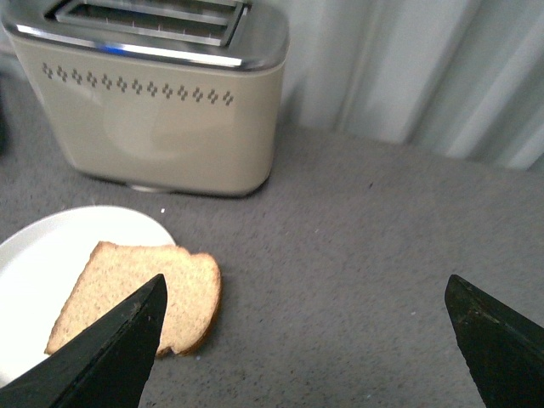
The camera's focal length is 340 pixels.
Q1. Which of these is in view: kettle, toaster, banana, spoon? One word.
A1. toaster

Q2. Report the point-to-point distance between the bread seen at (116, 279) and pixel (84, 241). Give it in centimeters.
A2. 7.7 centimeters

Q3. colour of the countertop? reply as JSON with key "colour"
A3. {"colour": "dark grey"}

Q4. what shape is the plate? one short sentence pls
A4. The plate is round.

Q5. I want to know how far the bread seen at (116, 279) is from the camera. Give it in centimeters.
A5. 30.7 centimeters

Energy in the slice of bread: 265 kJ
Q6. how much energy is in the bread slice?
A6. 265 kJ

Q7. Could you tell me how far apart pixel (493, 144) and pixel (164, 207) really are? Give it in centimeters.
A7. 51.4 centimeters

Q8. Which lies at the greater depth: pixel (325, 381) or pixel (84, 241)?
A8. pixel (84, 241)

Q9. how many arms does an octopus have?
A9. Eight arms

